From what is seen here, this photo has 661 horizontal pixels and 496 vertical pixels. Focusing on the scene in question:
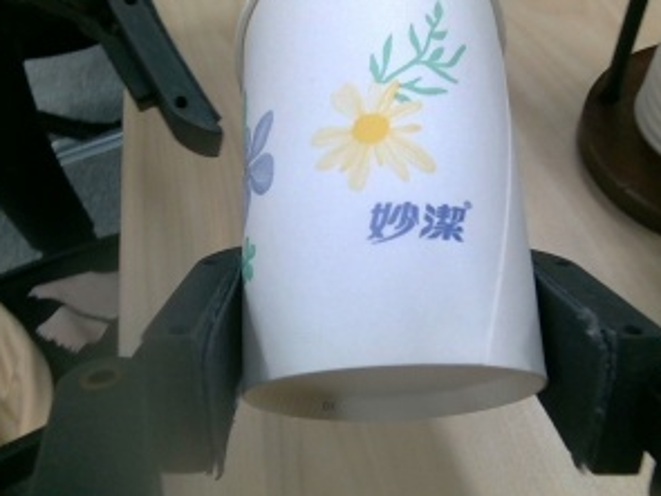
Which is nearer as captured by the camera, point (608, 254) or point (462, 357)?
point (462, 357)

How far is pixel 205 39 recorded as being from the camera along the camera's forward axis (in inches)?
12.04

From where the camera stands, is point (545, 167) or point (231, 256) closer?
point (231, 256)

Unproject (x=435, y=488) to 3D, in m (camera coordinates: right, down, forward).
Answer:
(0.032, 0.074, 0.148)

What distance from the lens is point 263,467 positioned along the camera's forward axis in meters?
0.161

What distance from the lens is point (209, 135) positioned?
0.119 metres

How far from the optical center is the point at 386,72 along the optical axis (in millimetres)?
70

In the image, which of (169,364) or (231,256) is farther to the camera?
(231,256)

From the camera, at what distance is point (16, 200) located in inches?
16.83

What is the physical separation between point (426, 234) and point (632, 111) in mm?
182

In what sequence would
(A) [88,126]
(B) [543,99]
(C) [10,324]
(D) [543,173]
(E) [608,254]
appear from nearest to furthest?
(E) [608,254] < (D) [543,173] < (B) [543,99] < (C) [10,324] < (A) [88,126]

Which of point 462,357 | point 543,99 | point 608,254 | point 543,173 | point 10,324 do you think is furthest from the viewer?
point 10,324

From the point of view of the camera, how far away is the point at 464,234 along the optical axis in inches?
2.53

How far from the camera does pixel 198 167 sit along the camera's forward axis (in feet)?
0.801

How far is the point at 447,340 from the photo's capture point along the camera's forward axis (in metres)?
0.060

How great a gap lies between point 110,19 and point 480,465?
16.3 centimetres

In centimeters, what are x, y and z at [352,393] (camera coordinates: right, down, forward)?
(0.3, 2.2, 7.2)

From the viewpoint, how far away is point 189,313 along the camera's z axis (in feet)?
0.218

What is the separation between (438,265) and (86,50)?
70.40 inches

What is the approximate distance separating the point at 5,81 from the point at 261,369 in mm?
378

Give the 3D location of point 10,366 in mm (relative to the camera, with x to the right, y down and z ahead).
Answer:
(-172, 64, 262)

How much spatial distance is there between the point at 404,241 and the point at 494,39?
0.139 ft
